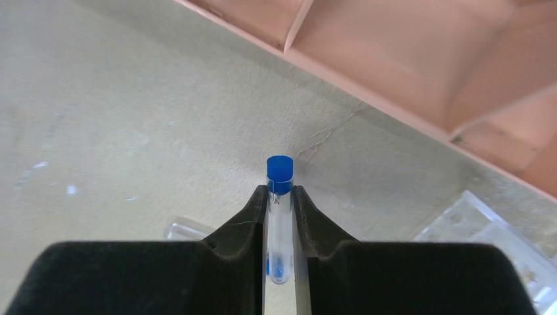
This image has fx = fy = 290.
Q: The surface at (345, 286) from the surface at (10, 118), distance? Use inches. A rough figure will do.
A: 8 in.
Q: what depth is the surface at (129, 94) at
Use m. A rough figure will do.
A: 0.15 m.
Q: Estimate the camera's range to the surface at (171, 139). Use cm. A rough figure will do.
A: 16 cm.
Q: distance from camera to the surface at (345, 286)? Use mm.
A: 38 mm.
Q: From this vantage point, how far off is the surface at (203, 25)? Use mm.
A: 142 mm.
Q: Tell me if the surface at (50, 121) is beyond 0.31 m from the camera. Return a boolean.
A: False
